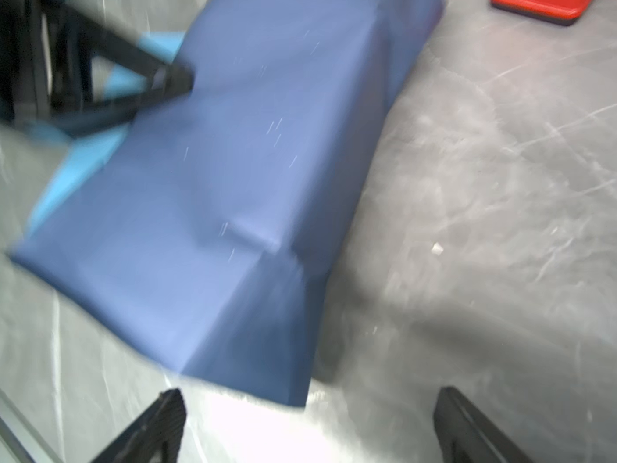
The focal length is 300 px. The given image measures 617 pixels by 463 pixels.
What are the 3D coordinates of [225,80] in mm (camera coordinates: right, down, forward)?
(-50, -86, 179)

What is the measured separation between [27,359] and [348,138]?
33.6cm

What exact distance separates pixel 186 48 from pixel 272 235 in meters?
0.152

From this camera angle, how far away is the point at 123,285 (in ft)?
0.444

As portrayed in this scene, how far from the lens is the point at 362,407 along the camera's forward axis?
16.6 centimetres

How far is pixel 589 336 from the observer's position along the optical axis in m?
0.145

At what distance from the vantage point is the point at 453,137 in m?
0.201

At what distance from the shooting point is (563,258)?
159 mm

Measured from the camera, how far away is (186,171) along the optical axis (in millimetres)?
159

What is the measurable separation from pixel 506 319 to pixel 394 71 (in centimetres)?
15.4

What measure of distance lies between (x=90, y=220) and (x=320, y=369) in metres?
0.152

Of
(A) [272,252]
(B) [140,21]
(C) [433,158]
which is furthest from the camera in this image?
(B) [140,21]

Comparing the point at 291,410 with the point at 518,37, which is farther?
the point at 518,37

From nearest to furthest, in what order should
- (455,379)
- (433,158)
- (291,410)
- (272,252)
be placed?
1. (272,252)
2. (455,379)
3. (291,410)
4. (433,158)

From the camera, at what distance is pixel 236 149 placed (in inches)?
6.11

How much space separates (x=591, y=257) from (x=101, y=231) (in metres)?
0.257

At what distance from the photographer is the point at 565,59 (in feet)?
0.636

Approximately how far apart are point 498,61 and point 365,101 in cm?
12.1

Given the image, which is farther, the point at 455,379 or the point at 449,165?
the point at 449,165

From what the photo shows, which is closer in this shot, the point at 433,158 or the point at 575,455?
the point at 575,455

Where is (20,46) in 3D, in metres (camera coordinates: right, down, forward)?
(-0.137, -0.082, 0.140)

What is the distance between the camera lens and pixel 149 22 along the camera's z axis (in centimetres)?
38.8

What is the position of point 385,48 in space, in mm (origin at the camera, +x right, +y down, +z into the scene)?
(45, -99, 170)
